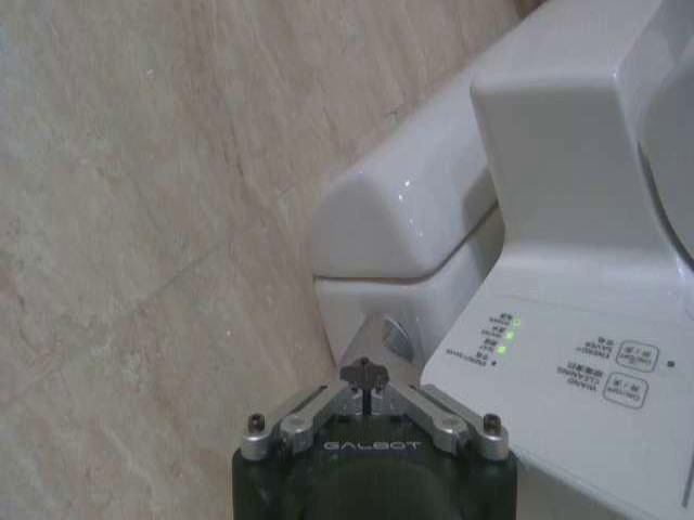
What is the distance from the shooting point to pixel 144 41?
308 millimetres

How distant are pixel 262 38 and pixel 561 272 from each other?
318mm

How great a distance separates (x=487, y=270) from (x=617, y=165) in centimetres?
11.0

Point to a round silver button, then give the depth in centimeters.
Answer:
(398, 339), 25.9 centimeters

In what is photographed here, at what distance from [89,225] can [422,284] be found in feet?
0.87

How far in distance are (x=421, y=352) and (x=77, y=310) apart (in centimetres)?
26.9

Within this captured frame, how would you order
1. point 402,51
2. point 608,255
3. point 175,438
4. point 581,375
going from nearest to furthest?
point 581,375 < point 608,255 < point 175,438 < point 402,51

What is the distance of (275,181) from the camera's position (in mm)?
365

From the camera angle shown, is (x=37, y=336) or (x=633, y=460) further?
(x=37, y=336)

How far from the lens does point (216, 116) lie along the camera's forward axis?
13.17 inches

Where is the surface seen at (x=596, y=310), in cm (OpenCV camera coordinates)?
(11.7, 1.5, 16.4)

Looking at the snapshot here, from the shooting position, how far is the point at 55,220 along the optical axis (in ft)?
0.89

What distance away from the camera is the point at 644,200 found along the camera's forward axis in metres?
0.16

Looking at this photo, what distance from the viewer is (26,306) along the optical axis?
26.3 centimetres

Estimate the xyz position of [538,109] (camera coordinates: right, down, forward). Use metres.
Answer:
(0.094, -0.058, 0.173)

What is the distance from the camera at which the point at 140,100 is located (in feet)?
0.99

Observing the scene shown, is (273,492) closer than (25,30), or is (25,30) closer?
(273,492)

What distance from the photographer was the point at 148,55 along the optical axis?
12.06 inches

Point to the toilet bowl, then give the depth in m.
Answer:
[374, 314], 0.285 m
